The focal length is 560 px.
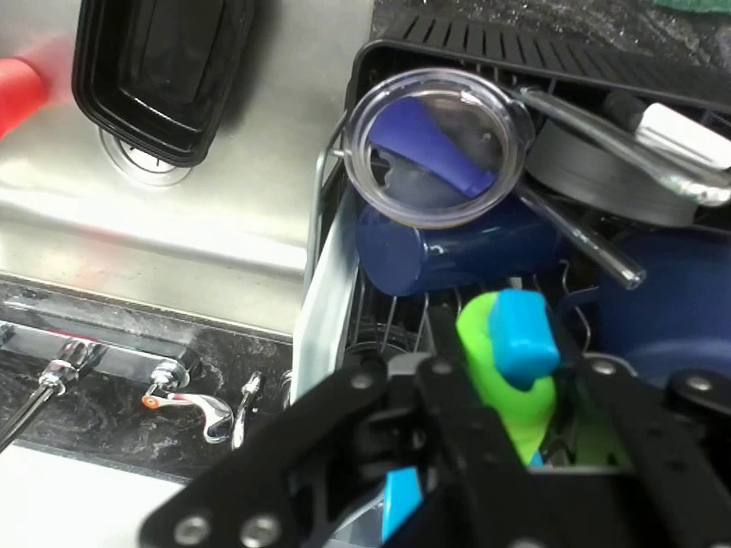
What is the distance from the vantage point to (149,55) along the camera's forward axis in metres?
0.615

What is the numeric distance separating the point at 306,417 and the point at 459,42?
0.235m

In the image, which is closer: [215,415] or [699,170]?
[699,170]

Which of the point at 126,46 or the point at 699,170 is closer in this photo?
the point at 699,170

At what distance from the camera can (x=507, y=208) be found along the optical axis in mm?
313

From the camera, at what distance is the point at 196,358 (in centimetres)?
63.9

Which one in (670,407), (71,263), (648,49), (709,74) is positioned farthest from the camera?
(71,263)

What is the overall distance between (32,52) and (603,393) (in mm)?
725

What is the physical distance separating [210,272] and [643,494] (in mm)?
659

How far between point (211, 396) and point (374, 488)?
0.556 meters

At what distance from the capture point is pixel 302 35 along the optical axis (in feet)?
1.874

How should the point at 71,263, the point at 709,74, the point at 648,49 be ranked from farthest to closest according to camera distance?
the point at 71,263 > the point at 648,49 > the point at 709,74

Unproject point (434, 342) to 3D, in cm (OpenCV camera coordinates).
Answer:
(1.8, 1.8, 14.3)

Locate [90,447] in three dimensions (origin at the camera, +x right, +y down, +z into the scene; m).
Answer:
(-0.300, 0.190, 0.626)

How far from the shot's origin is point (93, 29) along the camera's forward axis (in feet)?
1.864

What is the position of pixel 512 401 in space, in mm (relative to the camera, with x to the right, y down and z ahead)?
(36, 31, 135)

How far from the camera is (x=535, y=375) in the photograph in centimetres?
13.6

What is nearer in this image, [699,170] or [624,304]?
[699,170]

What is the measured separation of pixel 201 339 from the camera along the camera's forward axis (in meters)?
0.631

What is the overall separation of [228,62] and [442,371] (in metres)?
0.510

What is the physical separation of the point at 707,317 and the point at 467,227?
13.5 cm

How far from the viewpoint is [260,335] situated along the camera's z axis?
2.025 ft

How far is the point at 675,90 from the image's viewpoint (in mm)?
259
